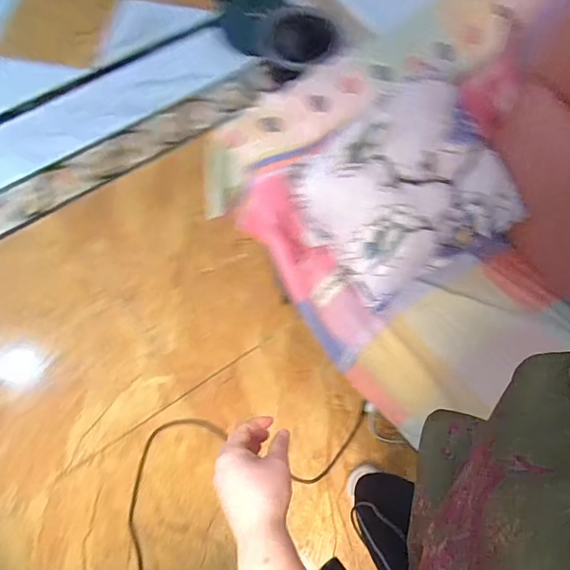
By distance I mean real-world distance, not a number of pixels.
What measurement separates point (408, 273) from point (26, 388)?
1260 millimetres

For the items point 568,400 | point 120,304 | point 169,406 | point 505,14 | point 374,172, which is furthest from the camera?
point 120,304

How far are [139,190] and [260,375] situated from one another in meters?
0.783

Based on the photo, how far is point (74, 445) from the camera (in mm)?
1377

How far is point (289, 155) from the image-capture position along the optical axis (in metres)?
0.927

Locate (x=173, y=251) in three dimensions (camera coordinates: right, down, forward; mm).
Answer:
(-356, -96, 1617)

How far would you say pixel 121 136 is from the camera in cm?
202.2

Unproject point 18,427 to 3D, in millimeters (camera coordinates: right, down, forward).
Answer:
(-813, 458, 1485)

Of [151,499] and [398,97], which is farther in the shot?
[151,499]

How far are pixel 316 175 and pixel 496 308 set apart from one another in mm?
497

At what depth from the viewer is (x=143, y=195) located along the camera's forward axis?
1694mm

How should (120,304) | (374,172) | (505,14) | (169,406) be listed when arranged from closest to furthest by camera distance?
1. (374,172)
2. (505,14)
3. (169,406)
4. (120,304)

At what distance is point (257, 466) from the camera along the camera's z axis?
0.394m

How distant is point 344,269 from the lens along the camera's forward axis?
98.2 cm

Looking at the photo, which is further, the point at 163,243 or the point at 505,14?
the point at 163,243

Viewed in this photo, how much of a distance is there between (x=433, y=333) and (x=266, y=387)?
0.593 metres

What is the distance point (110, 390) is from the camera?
145.8 centimetres

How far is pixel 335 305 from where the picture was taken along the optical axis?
0.986 metres

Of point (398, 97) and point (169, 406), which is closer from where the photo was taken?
point (398, 97)

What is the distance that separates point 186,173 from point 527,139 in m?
1.041

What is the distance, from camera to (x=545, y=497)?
0.184 metres

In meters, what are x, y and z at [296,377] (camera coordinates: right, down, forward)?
(0.041, 0.292, 1.365)

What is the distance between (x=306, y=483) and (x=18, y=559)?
2.590 ft
